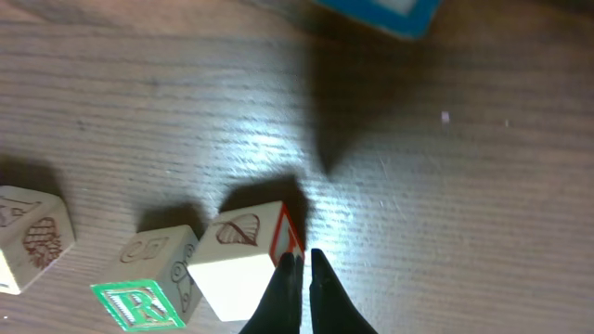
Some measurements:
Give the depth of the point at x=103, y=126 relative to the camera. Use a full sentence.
The estimated depth of the point at x=103, y=126 from the camera is 11.4 cm.
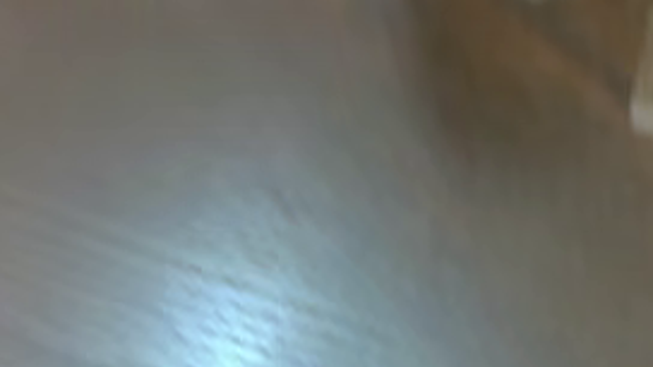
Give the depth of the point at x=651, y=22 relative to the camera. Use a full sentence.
The estimated depth of the point at x=651, y=22 from the camera is 17.5 cm.
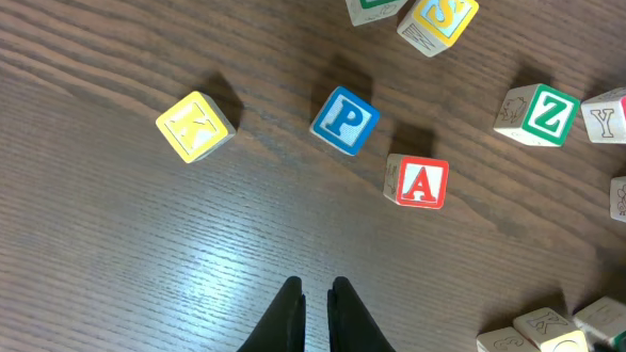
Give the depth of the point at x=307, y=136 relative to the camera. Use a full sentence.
The estimated depth of the point at x=307, y=136 from the camera is 22.8 cm.
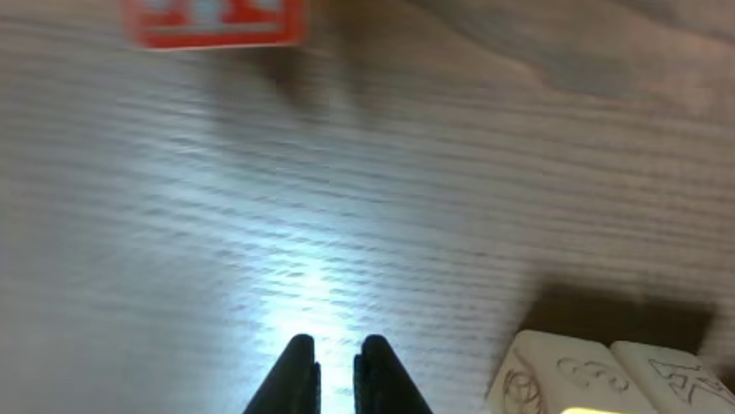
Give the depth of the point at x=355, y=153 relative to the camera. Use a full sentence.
The estimated depth of the point at x=355, y=153 from the camera is 13.3 cm.
